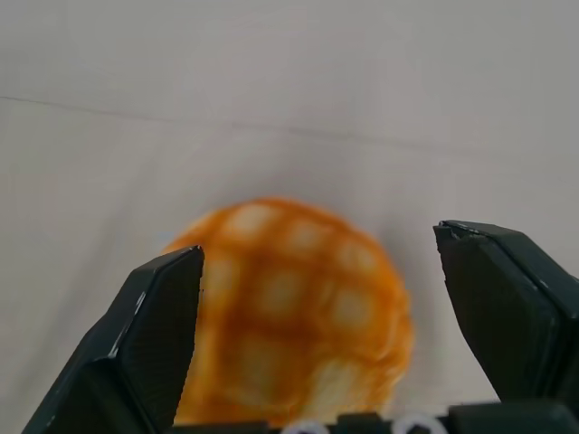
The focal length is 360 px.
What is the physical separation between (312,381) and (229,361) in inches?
0.91

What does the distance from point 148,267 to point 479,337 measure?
0.251ft

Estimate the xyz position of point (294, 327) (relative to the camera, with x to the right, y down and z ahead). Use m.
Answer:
(0.002, 0.031, 0.098)

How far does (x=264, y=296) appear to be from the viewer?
0.331 ft

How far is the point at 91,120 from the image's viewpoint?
0.21 m

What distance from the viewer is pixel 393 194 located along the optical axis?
0.576 ft

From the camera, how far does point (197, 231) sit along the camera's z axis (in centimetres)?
12.9

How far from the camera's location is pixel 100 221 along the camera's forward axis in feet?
0.56

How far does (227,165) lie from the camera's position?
7.55 inches

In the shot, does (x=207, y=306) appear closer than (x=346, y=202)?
Yes

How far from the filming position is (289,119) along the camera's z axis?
19.9 centimetres

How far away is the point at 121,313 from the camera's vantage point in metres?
0.07

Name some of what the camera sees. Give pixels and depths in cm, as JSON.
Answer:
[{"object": "orange snack", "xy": [294, 316], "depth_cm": 9.9}]

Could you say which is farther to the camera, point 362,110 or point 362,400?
point 362,110

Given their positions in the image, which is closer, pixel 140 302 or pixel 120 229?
pixel 140 302

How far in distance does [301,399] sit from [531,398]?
53 mm

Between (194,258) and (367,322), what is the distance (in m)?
0.05

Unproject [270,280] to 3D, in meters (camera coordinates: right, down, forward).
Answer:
(-0.004, 0.019, 0.103)
